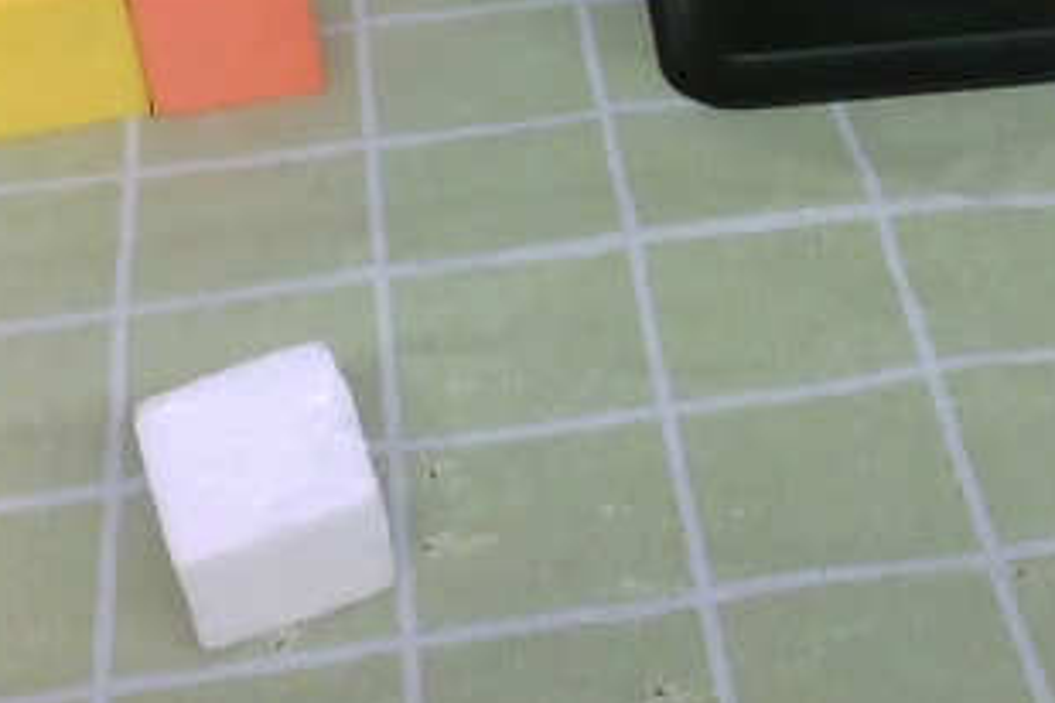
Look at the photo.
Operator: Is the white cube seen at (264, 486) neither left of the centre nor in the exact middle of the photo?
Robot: no
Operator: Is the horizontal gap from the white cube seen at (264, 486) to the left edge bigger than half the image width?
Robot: no
